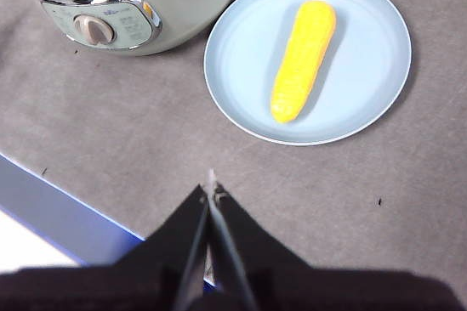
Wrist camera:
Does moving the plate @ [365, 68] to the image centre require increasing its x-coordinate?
No
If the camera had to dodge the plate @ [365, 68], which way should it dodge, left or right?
Left
